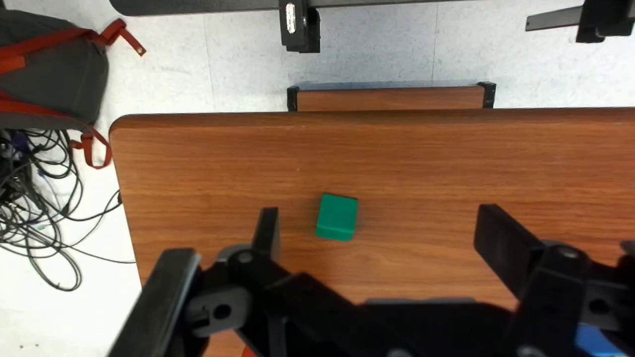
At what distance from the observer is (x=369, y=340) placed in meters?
0.073

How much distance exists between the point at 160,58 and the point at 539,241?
1077 mm

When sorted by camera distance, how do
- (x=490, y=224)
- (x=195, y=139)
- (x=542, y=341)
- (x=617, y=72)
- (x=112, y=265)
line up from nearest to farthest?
(x=542, y=341) < (x=490, y=224) < (x=195, y=139) < (x=617, y=72) < (x=112, y=265)

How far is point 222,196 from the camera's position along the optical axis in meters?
0.303

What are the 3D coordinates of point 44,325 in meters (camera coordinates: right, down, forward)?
(-1.061, 0.568, 1.419)

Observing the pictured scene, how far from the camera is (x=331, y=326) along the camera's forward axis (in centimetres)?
8.0

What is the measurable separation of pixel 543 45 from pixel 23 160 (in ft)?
5.018

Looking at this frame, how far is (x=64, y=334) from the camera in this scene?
1425 millimetres

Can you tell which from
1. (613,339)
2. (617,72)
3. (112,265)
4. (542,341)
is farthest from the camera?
(112,265)

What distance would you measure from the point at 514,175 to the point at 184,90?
3.132 ft

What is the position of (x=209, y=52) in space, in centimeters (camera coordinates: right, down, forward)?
(-29.2, -34.5, 98.7)

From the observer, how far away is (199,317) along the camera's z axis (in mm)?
111

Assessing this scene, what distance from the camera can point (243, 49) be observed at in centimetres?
97.6

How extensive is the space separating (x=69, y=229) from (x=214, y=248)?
46.68 inches

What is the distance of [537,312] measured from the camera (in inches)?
3.28

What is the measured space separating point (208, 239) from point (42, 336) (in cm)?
161.2

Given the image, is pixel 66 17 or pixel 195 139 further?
pixel 66 17

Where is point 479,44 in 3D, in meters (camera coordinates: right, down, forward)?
(0.411, -0.341, 0.922)

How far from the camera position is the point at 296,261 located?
0.316 metres

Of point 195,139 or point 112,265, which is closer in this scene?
point 195,139

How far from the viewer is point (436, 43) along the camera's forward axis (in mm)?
929

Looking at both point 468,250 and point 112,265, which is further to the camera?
point 112,265

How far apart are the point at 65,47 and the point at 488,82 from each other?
1.090 meters
